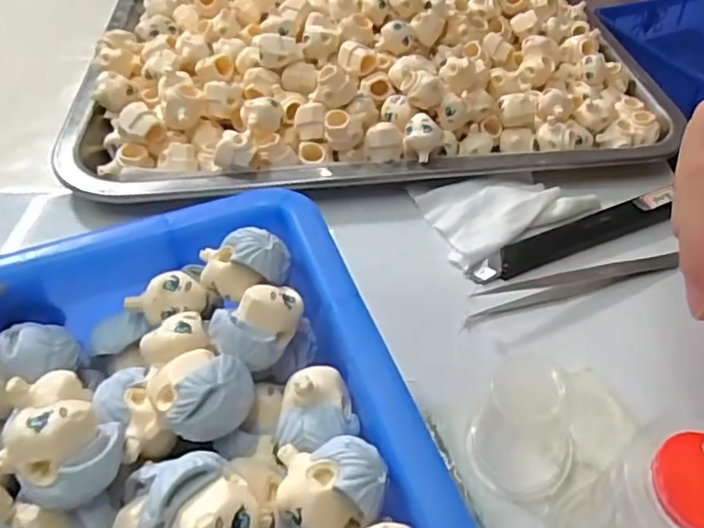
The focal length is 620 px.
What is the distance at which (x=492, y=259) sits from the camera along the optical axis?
29.4 cm

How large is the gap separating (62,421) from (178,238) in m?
0.072

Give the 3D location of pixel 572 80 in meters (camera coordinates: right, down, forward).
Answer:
(0.150, -0.123, 0.385)

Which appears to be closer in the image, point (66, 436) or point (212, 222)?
point (66, 436)

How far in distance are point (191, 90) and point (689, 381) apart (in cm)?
28.2

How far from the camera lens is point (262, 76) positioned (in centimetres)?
34.5

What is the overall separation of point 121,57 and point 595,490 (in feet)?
1.080

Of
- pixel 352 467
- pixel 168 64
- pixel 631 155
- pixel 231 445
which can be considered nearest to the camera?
pixel 352 467

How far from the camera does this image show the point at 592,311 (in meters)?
0.277

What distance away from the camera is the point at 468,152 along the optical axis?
33.4cm

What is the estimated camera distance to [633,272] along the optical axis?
0.942 ft

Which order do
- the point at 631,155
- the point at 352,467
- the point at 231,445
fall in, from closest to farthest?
the point at 352,467, the point at 231,445, the point at 631,155

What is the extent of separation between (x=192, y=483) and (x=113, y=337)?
3.11 inches

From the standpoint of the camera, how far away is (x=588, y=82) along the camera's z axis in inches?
14.61

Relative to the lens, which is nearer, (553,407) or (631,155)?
(553,407)

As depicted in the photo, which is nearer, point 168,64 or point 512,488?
point 512,488

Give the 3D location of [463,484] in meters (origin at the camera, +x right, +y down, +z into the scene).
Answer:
(0.040, 0.073, 0.222)

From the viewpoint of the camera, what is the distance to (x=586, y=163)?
326 mm

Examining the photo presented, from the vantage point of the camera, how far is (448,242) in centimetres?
30.6

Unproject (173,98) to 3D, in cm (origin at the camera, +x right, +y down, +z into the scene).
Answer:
(-8.9, -8.8, 33.1)

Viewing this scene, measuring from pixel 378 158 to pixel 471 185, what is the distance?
0.051 meters

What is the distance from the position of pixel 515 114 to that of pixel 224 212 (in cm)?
18.3

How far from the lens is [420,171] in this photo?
0.321 meters
